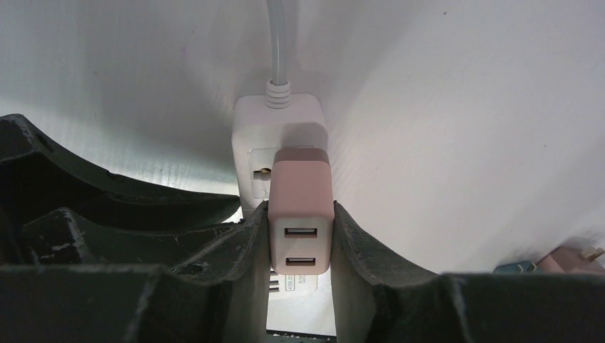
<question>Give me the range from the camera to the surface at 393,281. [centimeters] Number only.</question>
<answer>6.1</answer>
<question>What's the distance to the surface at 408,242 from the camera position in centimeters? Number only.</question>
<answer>27.3</answer>
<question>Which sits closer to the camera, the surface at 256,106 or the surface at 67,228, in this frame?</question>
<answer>surface at 67,228</answer>
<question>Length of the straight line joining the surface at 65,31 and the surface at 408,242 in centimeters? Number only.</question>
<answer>27.3</answer>
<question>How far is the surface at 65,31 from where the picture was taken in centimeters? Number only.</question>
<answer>13.9</answer>
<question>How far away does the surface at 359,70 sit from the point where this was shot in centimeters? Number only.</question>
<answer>16.9</answer>
